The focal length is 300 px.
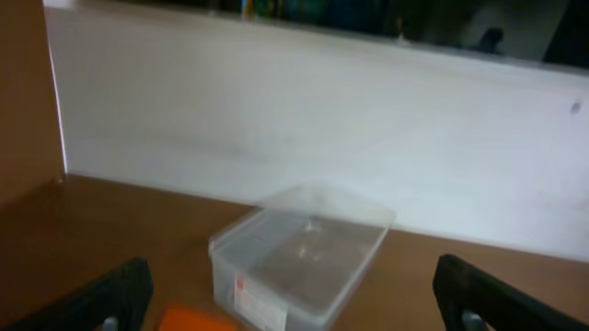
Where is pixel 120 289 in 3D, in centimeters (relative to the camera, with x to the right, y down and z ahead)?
(-4.6, 3.3, 7.8)

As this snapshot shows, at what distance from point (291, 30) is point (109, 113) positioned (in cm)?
43.0

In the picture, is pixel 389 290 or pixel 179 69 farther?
pixel 179 69

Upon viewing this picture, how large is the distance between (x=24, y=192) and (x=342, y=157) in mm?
664

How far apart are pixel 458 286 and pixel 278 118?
0.561 metres

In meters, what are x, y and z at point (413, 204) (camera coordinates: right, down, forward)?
(0.266, 0.086, 0.671)

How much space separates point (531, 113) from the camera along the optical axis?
1.889ft

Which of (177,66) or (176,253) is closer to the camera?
(176,253)

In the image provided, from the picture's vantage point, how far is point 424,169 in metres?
0.637

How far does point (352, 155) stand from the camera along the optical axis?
2.095 feet

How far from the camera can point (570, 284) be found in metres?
0.608

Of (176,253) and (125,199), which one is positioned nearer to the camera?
(176,253)

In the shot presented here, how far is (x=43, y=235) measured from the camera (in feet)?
1.696

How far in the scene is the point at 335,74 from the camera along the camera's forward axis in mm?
580

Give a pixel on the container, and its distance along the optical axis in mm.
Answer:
(299,257), 563 mm

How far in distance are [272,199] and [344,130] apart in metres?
0.230

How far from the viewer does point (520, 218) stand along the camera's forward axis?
663 mm

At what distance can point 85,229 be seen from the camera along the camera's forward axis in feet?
1.803
